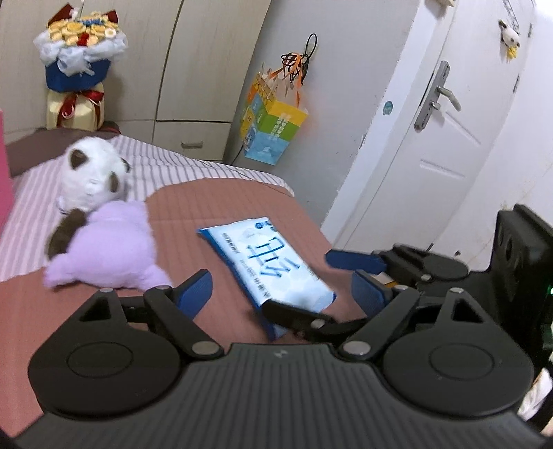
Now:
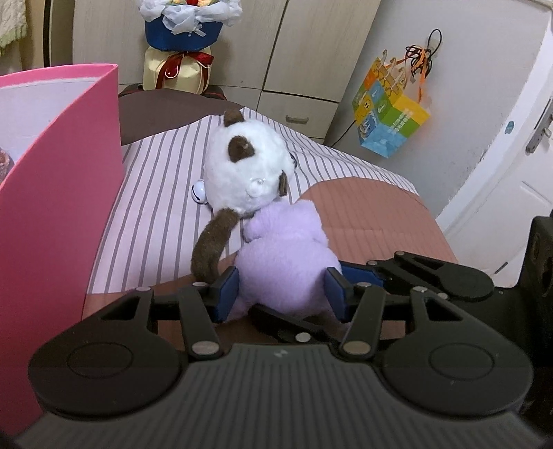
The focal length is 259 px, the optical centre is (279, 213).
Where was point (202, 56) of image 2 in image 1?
[93, 94]
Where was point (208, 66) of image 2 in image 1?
[100, 103]
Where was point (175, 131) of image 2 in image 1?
[54, 160]
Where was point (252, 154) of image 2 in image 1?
[87, 161]
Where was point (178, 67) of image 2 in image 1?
[73, 107]
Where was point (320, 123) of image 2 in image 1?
[215, 145]
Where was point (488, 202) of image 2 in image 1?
[385, 187]
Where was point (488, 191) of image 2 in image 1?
[381, 175]
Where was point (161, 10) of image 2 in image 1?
[56, 53]
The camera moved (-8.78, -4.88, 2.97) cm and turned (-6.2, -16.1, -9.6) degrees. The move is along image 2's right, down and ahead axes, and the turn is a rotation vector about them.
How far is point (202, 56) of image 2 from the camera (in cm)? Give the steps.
Match in image 1: (93, 94)
Lens distortion: too large to triangulate
Depth by eye ~ 55.0 cm
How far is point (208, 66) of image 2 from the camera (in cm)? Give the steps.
Match in image 1: (100, 103)
Lens distortion: too large to triangulate
Depth by eye ~ 58.7 cm
